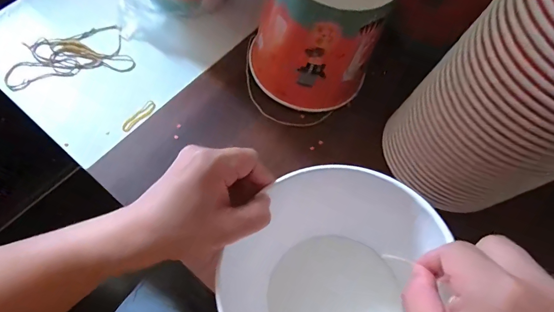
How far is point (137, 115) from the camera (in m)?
0.424
